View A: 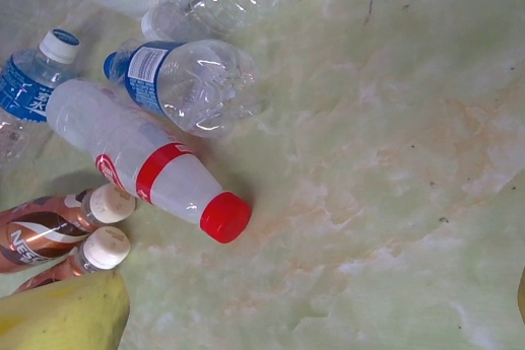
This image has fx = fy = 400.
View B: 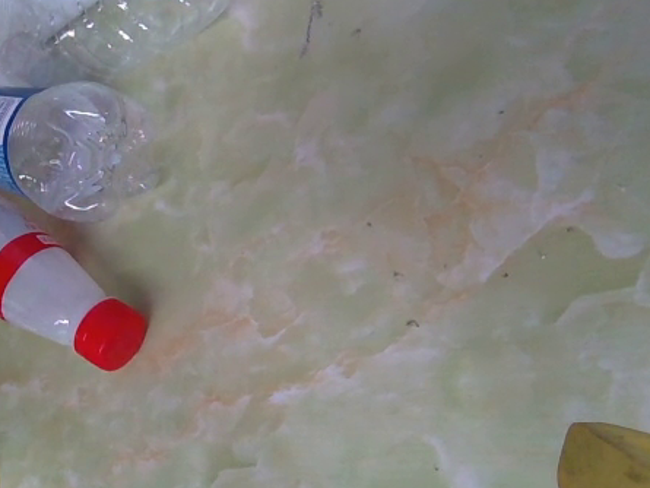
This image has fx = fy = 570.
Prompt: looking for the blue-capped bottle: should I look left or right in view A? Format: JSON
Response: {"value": "left"}

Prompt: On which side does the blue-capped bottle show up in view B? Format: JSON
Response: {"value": "left"}

